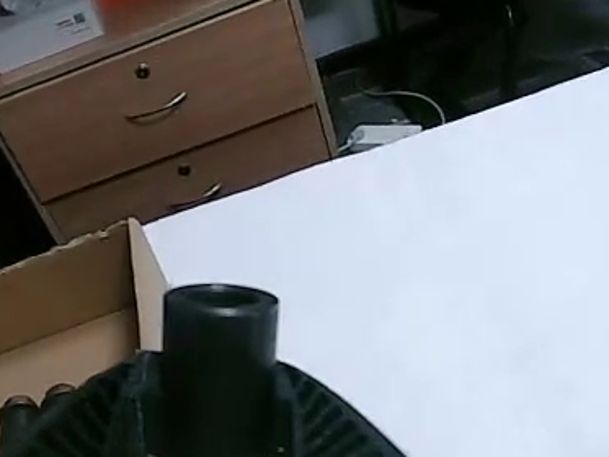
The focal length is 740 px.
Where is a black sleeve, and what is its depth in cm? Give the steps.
Pixel: (217, 400)
Edges: (162, 399), (276, 408)
Span in pixels = √((276 − 162)² + (408 − 399)²) = 114 px
Real span ≈ 2.0 cm
Depth = focal length × real span / span in pixels = 740 × 2.0 / 114 = 13.0 cm
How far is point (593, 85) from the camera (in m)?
0.39
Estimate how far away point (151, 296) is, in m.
0.32
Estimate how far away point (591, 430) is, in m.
0.25
